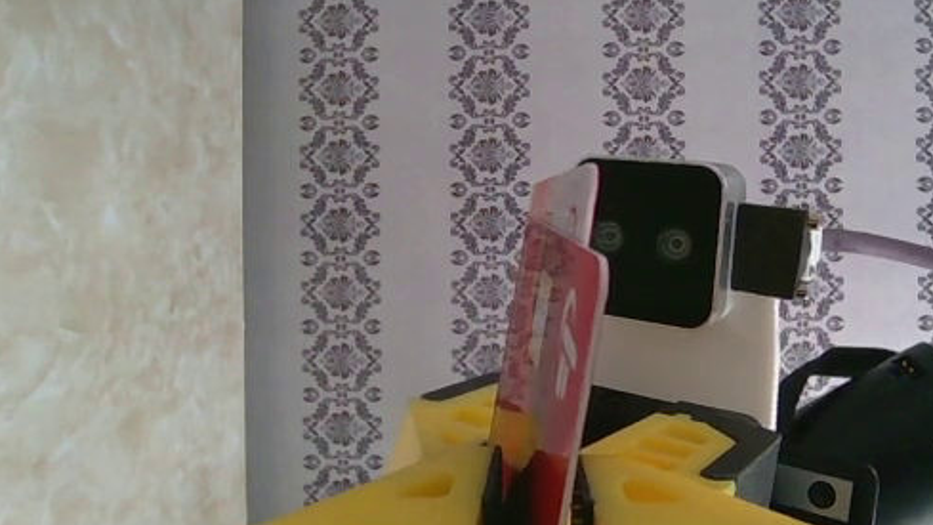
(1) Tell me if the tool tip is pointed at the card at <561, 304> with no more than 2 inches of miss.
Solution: yes
